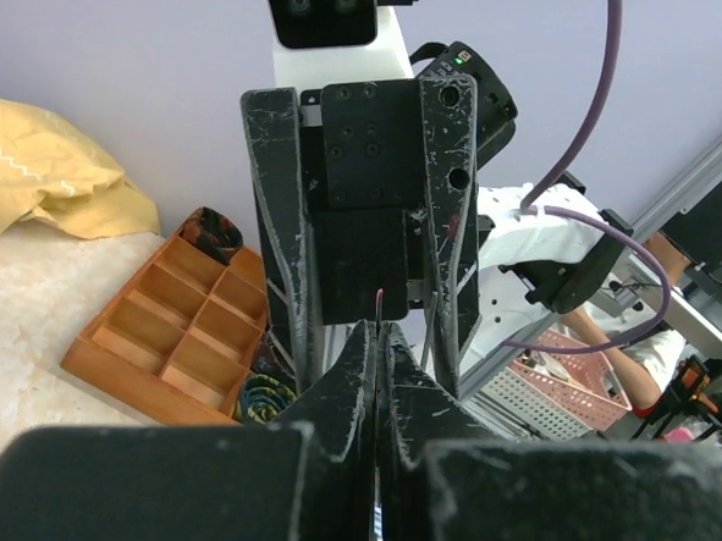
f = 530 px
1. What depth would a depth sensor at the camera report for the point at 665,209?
83.1 cm
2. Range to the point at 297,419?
8.3 cm
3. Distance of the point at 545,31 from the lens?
73.0 cm
